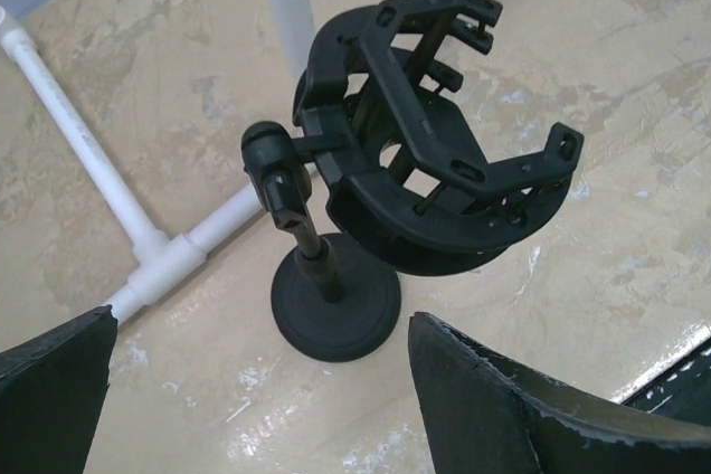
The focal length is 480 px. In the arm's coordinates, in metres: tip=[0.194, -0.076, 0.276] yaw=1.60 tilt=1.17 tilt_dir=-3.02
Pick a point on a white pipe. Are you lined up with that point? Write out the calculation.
White pipe: at (157, 262)
Going straight down, the gripper lands at: (345, 371)
Gap right in the image: about -0.158 m
Gap up in the image: about 0.092 m
Image right, in the arm's axes = (cos(yaw), sin(yaw)) = (cos(1.60), sin(1.60)) = (-0.029, 1.000)
Image up, in the arm's axes = (-sin(yaw), cos(yaw)) = (-1.000, -0.029)
Move = gap right * image right + gap up * image up = -0.158 * (-0.029, 1.000) + 0.092 * (-1.000, -0.029) = (-0.087, -0.161) m
Goal = tip + move = (0.194, -0.076) + (-0.087, -0.161) = (0.107, -0.237) m
Distance to move = sqrt((-0.087)^2 + (-0.161)^2) = 0.183 m
Lined up (within 0.02 m)? 0.183 >= 0.02, so no
